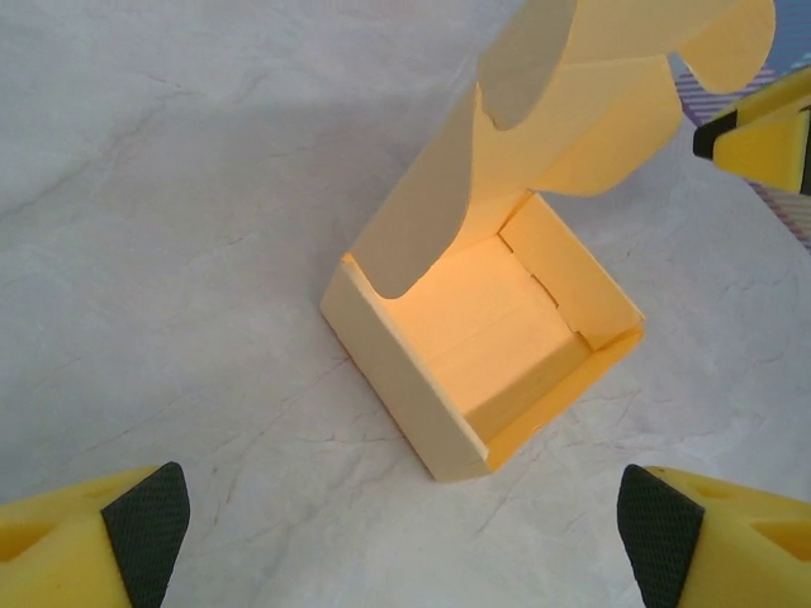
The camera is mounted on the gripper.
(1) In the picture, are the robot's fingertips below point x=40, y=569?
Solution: no
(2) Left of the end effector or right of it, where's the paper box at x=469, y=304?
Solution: right
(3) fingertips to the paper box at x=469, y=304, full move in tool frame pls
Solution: 4.1 cm to the right, 5.4 cm down and 19.3 cm forward
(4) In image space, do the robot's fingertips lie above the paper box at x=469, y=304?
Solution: no
